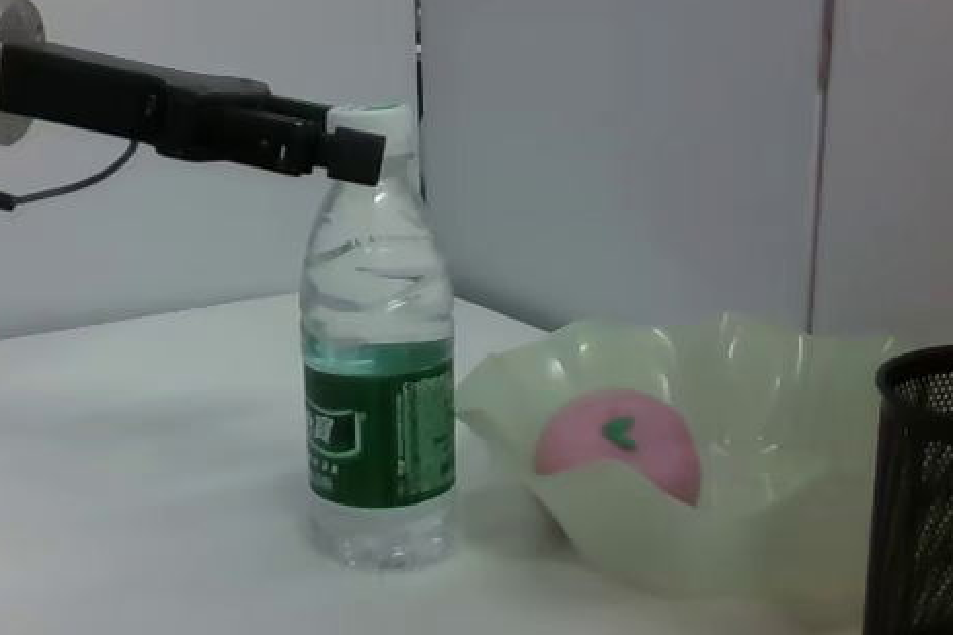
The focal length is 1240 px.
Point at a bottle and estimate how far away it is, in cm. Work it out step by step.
Position in the image: (376, 290)
Edges: (371, 108), (384, 568)
Apparent size = sqrt((384 - 371)**2 + (568 - 108)**2) = 460 px
True size ~ 17.6 cm
Distance from the camera = focal length * true size / apparent size = 1240 * 17.6 / 460 = 47.4 cm
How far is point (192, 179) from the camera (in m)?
0.872
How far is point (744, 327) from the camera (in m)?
0.584
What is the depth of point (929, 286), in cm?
53.3
